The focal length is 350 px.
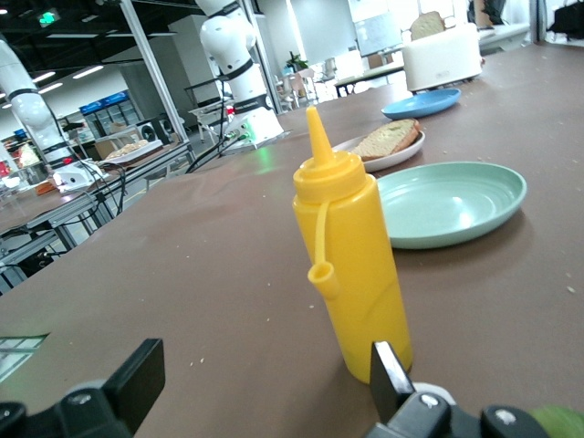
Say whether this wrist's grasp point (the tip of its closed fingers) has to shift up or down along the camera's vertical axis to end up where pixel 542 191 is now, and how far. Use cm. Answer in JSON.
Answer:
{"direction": "up", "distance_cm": 9.3}

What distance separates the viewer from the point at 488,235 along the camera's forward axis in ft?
1.132

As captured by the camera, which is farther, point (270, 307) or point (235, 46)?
point (235, 46)

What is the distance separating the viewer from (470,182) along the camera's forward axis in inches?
17.35

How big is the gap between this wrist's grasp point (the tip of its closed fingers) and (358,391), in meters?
0.102

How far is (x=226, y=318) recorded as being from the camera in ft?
1.161

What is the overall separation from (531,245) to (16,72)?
1.829m

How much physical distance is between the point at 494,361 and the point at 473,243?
14.5 centimetres

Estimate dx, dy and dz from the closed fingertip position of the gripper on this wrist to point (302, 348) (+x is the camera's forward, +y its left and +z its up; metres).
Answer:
(0.120, -0.017, -0.043)

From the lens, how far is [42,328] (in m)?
0.452

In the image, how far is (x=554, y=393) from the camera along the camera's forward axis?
19.5 centimetres

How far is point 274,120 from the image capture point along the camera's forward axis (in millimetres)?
1195

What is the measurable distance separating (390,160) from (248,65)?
2.347 ft

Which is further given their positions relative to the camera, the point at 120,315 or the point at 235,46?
the point at 235,46

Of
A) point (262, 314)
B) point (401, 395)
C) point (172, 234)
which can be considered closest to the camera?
point (401, 395)

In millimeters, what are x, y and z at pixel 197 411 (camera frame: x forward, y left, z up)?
(257, 71, -140)

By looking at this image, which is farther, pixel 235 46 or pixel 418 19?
pixel 418 19

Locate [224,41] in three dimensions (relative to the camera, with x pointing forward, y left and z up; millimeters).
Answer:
(1011, 200, 516)

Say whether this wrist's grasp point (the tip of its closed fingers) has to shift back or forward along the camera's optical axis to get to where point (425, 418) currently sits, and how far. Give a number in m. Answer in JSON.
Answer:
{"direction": "back", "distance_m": 0.068}

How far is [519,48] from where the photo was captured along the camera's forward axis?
1.429 m

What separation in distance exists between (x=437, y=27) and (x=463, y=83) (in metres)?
0.194

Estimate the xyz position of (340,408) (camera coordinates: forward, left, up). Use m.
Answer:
(0.226, -0.030, -0.121)

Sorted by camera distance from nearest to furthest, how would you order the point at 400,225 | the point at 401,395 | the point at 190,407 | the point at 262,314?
the point at 401,395 < the point at 190,407 < the point at 262,314 < the point at 400,225

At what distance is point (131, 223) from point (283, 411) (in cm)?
65.5

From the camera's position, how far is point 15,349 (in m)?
0.423

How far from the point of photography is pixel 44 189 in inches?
73.32

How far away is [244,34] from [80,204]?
0.934m
